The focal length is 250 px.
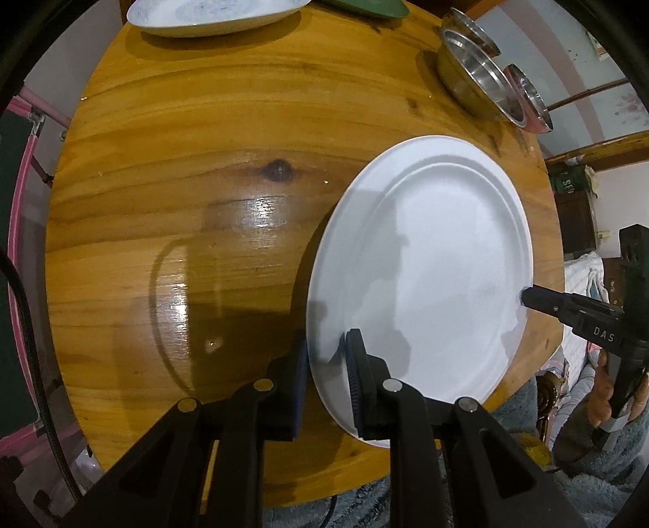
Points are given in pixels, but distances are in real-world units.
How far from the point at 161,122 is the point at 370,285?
0.554ft

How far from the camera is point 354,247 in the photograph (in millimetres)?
121

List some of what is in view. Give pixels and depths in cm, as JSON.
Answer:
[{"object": "large white plate", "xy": [426, 260], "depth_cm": 15.2}, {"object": "round wooden table", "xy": [182, 182], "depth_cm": 12.0}]

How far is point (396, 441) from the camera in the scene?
54mm

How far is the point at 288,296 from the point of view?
5.50 inches

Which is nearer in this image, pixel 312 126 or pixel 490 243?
pixel 312 126

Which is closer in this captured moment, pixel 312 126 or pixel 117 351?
pixel 117 351

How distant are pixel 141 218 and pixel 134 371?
8.9 cm

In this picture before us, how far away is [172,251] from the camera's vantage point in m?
0.119

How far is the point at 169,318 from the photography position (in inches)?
4.61

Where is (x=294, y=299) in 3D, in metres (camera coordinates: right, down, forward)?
(-0.016, 0.013, 0.141)

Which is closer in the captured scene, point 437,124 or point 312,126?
point 312,126

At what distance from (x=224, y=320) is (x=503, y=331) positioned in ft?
0.750

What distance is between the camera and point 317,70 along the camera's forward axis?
15.0cm

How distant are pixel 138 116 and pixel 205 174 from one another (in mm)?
77

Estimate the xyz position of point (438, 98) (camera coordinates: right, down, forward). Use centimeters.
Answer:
(12.3, -18.8, 19.5)

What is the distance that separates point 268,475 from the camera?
130 millimetres

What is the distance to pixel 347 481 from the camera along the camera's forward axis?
0.491ft
